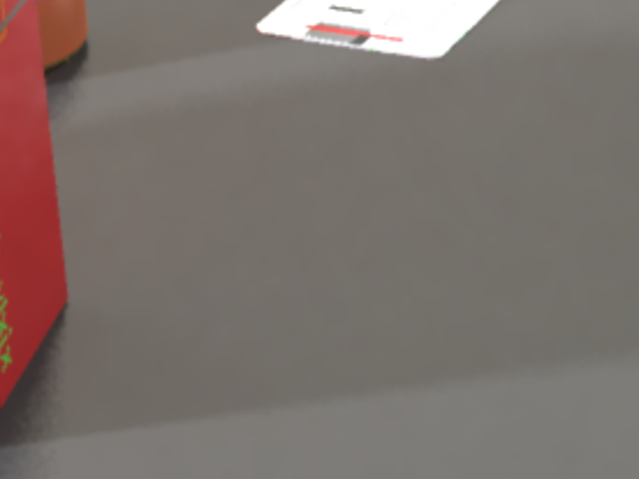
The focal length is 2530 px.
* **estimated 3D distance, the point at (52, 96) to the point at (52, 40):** 1.5 cm
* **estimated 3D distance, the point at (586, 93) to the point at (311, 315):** 12.9 cm
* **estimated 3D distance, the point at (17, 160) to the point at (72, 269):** 5.7 cm
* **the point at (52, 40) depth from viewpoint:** 65.4 cm
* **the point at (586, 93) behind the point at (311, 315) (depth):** 9.4 cm
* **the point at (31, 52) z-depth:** 52.0 cm
